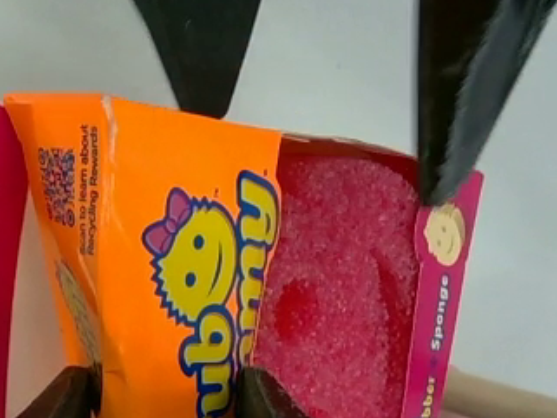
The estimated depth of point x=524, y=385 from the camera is 64.7 centimeters.
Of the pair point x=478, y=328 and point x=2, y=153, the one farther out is point x=478, y=328.
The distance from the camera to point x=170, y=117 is 11.8 centimeters.
